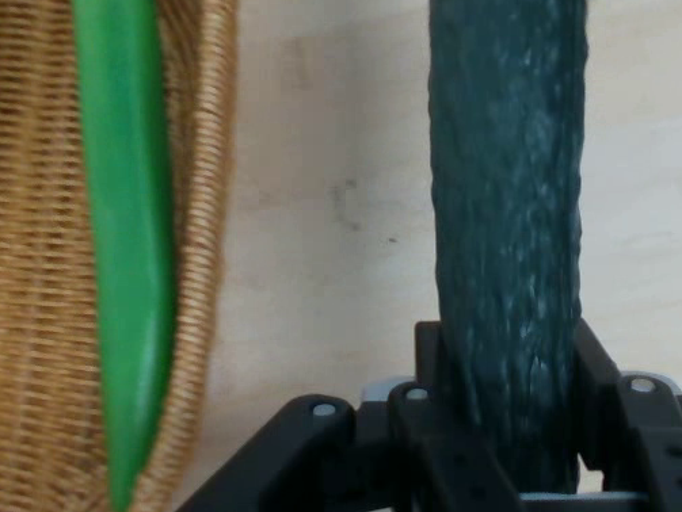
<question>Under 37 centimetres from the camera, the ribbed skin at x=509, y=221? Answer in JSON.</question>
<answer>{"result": true}</answer>
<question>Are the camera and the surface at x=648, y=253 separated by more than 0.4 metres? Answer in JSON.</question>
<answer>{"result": false}</answer>
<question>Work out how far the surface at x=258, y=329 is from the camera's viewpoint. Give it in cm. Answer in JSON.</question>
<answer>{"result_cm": 34}</answer>
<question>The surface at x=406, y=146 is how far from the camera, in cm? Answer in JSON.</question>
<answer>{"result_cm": 34}</answer>
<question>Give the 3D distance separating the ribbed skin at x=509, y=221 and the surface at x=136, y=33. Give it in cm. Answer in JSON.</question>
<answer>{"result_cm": 22}</answer>
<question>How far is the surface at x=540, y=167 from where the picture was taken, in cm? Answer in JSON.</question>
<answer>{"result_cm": 15}</answer>
